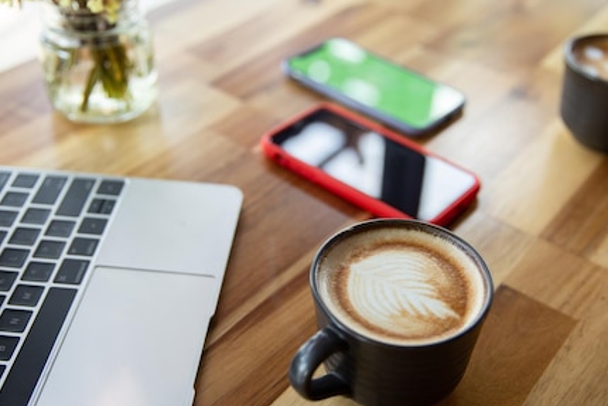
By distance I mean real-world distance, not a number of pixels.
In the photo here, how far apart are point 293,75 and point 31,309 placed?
1.40 ft

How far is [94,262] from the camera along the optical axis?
64cm

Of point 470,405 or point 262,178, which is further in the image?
point 262,178

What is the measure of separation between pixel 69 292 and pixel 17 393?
10 centimetres

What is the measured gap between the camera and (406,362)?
48cm

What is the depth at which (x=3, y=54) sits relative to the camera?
1.07 m

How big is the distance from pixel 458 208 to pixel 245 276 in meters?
0.21

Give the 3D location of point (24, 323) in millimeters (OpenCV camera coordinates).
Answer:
(-211, 91, 583)

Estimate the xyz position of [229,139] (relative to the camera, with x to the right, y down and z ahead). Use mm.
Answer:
(-79, -68, 807)

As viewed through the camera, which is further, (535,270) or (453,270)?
(535,270)

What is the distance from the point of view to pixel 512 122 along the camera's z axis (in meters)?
0.84

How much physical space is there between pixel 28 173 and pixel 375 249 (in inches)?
14.4

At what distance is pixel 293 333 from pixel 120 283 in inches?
5.8

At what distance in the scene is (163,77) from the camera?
91cm

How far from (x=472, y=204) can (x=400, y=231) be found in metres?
0.18

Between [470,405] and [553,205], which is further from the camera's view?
[553,205]

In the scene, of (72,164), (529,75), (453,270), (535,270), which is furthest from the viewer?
(529,75)

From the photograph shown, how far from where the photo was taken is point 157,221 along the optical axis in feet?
2.24

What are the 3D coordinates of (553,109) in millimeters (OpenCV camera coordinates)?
(293, -110, 861)

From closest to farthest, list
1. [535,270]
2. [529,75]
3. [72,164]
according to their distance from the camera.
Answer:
[535,270], [72,164], [529,75]

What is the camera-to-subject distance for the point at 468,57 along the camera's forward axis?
95 cm

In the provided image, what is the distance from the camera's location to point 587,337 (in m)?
0.60

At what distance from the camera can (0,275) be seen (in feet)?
2.05
